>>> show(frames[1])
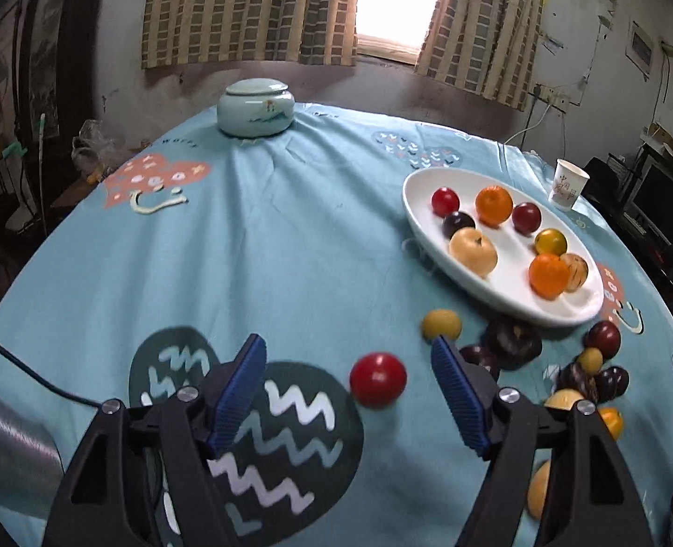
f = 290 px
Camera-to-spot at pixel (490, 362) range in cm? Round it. 15 cm
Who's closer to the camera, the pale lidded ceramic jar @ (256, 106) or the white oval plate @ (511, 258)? The white oval plate
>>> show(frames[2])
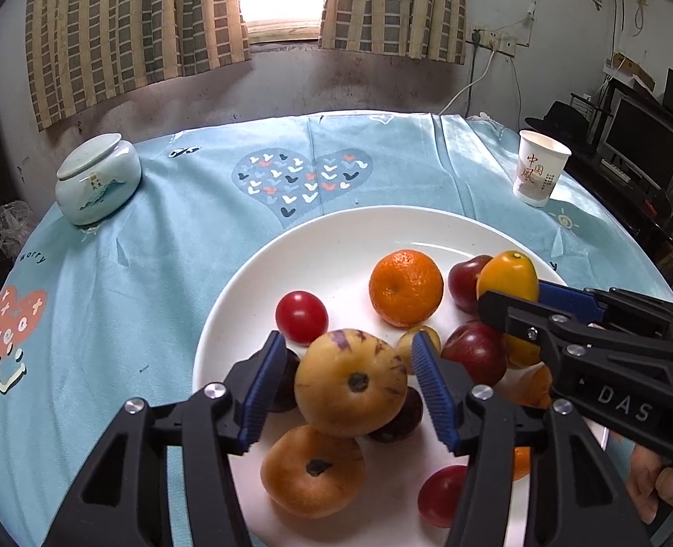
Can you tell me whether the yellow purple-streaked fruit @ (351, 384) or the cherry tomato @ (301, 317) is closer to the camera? The yellow purple-streaked fruit
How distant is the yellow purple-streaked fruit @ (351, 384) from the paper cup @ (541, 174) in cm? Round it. 33 cm
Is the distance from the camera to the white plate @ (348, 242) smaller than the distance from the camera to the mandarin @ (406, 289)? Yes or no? No
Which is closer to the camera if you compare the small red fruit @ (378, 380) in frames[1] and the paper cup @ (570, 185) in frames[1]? The small red fruit
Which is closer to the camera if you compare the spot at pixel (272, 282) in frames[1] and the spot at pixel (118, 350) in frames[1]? The spot at pixel (118, 350) in frames[1]
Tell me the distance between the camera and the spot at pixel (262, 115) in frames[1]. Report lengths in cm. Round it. 39 cm
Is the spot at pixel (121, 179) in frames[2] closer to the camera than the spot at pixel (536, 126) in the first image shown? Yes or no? Yes
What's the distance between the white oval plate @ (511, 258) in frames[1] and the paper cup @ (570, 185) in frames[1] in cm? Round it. 29 cm
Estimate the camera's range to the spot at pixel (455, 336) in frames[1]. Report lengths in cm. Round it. 18 cm
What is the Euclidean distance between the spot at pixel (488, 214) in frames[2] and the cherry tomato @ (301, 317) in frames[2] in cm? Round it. 23 cm
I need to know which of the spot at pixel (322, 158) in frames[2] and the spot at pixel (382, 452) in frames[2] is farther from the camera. The spot at pixel (322, 158) in frames[2]
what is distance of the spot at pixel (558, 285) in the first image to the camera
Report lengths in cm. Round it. 21 cm
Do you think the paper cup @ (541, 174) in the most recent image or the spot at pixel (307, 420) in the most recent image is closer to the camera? The spot at pixel (307, 420) in the most recent image
